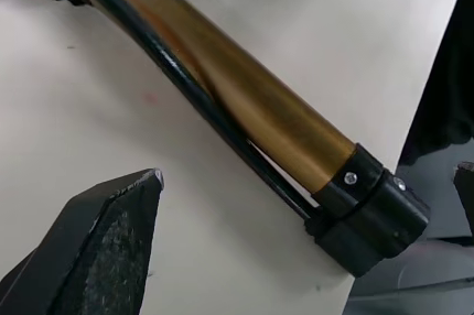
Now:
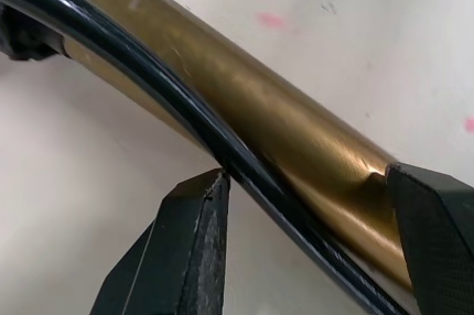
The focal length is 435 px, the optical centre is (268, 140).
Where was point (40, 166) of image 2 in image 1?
out of view
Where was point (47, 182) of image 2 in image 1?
out of view
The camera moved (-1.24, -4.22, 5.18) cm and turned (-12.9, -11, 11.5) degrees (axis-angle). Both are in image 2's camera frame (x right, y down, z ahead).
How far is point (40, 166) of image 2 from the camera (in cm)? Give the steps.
Match in image 1: out of view, so can't triangulate
Depth by eye ≈ 11.1 cm
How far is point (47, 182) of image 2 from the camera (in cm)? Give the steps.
Match in image 1: out of view, so can't triangulate
Depth by eye ≈ 11.0 cm
